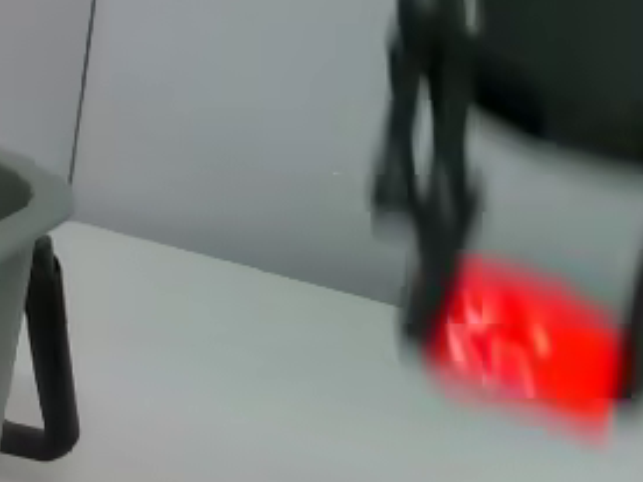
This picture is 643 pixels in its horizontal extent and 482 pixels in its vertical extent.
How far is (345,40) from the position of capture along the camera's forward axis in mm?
884

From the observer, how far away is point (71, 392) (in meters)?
0.57

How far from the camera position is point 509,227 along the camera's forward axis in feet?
2.94

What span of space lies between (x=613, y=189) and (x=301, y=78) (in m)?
0.21

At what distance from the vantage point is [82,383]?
68.3cm

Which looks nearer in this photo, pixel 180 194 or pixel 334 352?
pixel 334 352

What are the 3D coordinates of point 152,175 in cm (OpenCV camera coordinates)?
(-10.9, -4.2, 92.8)

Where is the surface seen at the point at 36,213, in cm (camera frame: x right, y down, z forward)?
(-6.2, -0.6, 31.4)

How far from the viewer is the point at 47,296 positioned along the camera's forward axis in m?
0.55

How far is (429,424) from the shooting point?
27.75 inches

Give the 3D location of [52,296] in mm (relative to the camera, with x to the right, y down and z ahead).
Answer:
(-102, 21, 548)

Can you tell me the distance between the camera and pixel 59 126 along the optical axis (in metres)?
0.92

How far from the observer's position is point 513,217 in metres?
0.89

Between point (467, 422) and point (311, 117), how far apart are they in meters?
0.26

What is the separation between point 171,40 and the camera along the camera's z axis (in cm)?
90.3

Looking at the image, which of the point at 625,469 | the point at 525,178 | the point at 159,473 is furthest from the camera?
the point at 525,178

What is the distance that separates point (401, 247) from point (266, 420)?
0.850 ft

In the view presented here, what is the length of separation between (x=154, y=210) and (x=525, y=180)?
0.794 ft

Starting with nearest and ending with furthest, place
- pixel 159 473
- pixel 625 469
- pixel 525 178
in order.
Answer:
pixel 159 473 < pixel 625 469 < pixel 525 178

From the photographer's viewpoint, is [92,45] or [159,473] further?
[92,45]

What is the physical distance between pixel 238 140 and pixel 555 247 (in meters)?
0.21

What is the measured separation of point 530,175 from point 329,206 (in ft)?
0.43

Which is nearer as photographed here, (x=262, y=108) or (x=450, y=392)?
(x=450, y=392)
